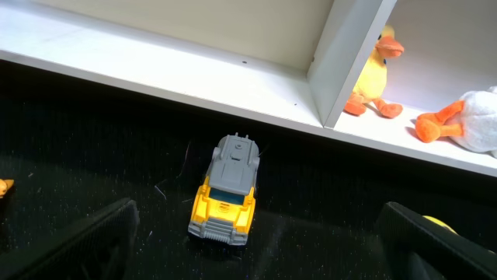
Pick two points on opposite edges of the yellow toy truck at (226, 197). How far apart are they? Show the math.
Physical size ≈ 10.9 cm
Edges: (216, 239), (241, 137)
Size in pixels = sqrt((241 - 216)^2 + (239 - 137)^2) = 105 px
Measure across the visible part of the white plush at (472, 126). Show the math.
Physical size ≈ 7.5 cm
Edges: (472, 91), (472, 150)
Size in pixels = 150 - 91 = 59 px
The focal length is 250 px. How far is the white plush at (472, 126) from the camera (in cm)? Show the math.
Distance from the camera = focal length * physical size / size in pixels = 250 * 7.5 / 59 = 31.8 cm
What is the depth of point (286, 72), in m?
0.431
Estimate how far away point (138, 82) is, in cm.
28.7
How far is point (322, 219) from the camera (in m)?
0.303
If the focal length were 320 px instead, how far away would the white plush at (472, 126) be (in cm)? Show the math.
Distance from the camera = focal length * physical size / size in pixels = 320 * 7.5 / 59 = 40.7 cm
